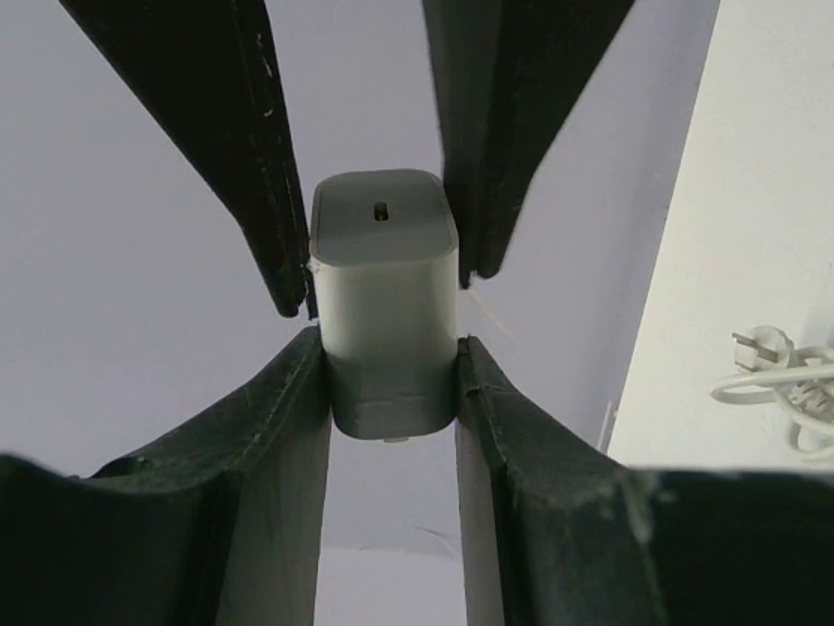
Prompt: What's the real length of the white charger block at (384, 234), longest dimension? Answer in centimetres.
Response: Somewhere around 5.3 centimetres.

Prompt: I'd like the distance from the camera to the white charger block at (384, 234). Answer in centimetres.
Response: It's 11.6 centimetres away.

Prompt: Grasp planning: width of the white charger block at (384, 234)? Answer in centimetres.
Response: It measures about 2.4 centimetres.

